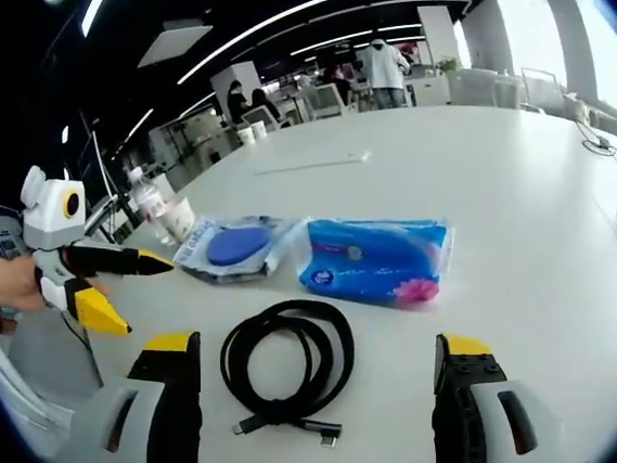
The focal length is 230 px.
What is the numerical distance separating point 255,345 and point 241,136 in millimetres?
1055

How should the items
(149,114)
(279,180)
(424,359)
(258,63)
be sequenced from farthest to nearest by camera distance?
(258,63) → (149,114) → (279,180) → (424,359)

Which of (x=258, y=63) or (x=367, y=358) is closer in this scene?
(x=367, y=358)

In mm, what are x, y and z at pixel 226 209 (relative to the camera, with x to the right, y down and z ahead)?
(-173, -46, 459)

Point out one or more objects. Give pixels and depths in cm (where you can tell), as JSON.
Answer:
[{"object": "blue tissue pack", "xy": [375, 261], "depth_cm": 20.3}, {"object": "coiled black cable", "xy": [286, 362]}]

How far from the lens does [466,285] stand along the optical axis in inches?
6.30

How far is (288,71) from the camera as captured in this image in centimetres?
301.9

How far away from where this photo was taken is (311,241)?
8.98 inches

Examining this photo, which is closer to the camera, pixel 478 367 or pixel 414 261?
pixel 478 367

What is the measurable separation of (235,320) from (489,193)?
354mm

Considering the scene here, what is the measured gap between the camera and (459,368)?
63mm

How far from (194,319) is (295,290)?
13.0 cm

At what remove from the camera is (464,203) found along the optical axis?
0.794 feet

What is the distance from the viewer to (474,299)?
0.147 metres

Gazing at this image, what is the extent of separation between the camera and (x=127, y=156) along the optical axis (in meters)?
3.770

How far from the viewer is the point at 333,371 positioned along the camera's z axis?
0.481 ft

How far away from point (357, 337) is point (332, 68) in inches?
140.66

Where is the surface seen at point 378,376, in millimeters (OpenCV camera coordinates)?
(49, 102, 132)
